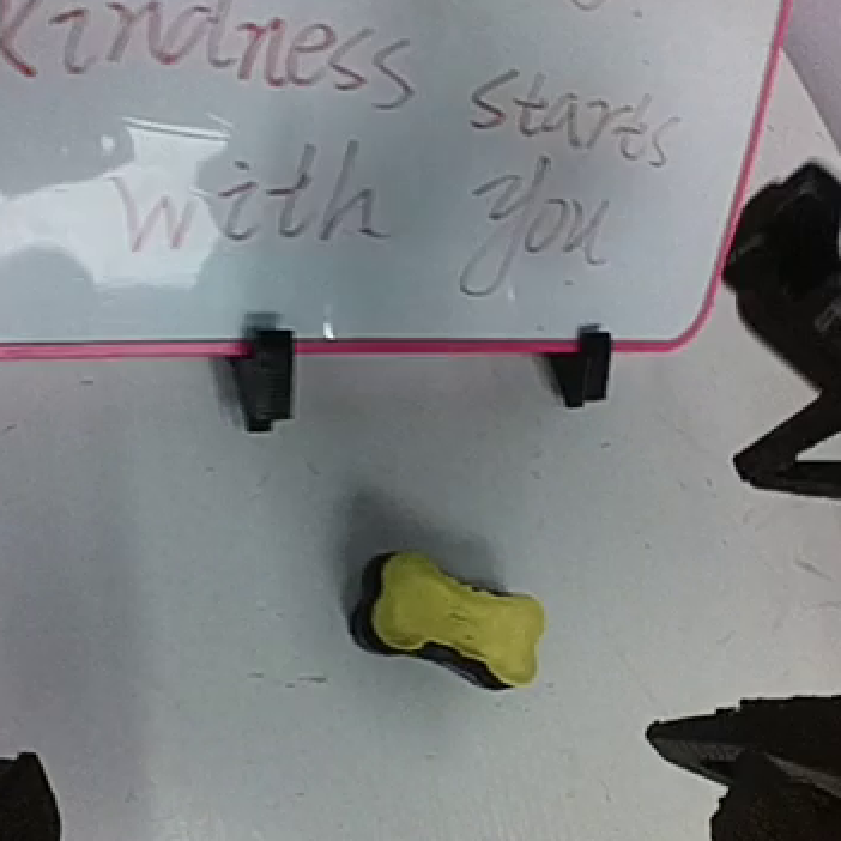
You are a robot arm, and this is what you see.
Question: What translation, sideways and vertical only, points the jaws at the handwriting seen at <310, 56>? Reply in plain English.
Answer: 0.027 metres left and 0.079 metres up should do it.

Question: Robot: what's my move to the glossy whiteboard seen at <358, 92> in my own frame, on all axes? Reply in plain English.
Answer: Travel 0.012 metres left, 0.067 metres up and 0.215 metres forward.

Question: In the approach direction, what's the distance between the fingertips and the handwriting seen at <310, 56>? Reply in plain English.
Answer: Approximately 0.207 metres.

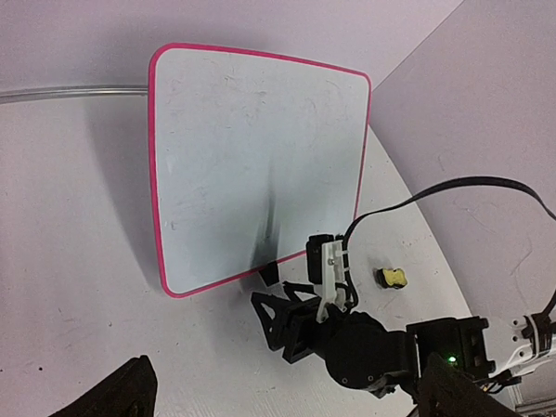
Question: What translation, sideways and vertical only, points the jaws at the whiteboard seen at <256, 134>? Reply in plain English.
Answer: 0.038 metres left and 0.021 metres up should do it.

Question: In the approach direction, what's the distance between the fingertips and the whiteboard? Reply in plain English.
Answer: Approximately 0.295 metres.

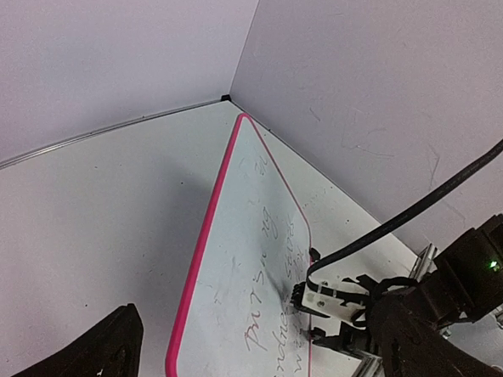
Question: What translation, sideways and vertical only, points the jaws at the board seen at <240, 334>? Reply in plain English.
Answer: 0.022 metres left and 0.137 metres down should do it.

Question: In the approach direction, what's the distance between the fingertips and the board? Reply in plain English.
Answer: Approximately 0.085 metres.

